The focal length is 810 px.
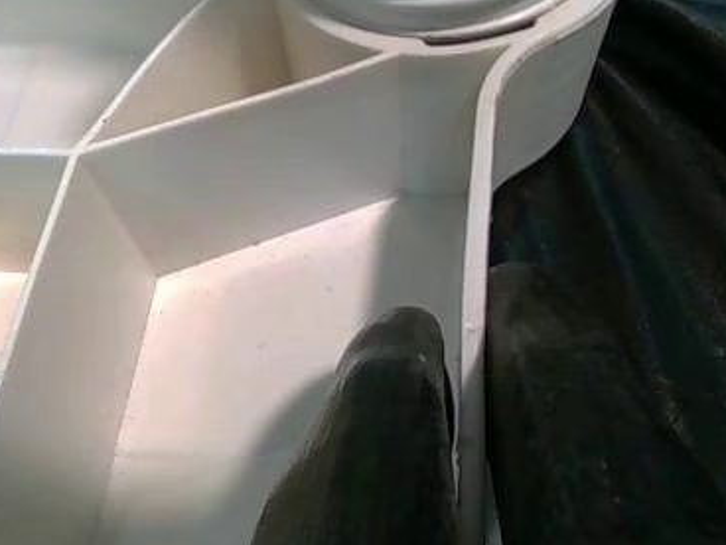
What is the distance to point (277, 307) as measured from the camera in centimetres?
14.7

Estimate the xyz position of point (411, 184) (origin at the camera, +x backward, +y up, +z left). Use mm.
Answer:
(-150, 16, -9)

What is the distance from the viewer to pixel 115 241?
14.3 cm

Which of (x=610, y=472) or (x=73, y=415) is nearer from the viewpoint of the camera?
(x=610, y=472)

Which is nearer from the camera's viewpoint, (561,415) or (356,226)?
(561,415)

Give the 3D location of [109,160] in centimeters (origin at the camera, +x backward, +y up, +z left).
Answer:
(-13.2, 1.8, 4.2)

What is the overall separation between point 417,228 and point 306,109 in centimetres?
3.2

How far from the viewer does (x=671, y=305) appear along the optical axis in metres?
0.140

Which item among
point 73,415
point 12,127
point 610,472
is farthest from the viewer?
point 12,127

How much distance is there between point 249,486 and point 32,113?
0.362 ft

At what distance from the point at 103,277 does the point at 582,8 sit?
0.297 feet

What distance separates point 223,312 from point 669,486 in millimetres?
100

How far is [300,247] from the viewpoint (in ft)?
0.503

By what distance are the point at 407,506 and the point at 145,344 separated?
0.311 feet

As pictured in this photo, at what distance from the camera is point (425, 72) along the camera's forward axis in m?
0.126

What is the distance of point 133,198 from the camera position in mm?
140

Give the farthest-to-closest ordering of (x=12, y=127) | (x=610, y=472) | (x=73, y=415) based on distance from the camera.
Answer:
(x=12, y=127), (x=73, y=415), (x=610, y=472)

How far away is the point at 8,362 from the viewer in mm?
115

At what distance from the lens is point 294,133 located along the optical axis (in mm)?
135

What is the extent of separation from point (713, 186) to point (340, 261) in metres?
0.070

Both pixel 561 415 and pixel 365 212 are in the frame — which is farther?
pixel 365 212

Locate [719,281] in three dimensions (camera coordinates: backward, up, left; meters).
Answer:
(-0.144, -0.002, -0.064)

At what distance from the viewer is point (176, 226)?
5.78 inches
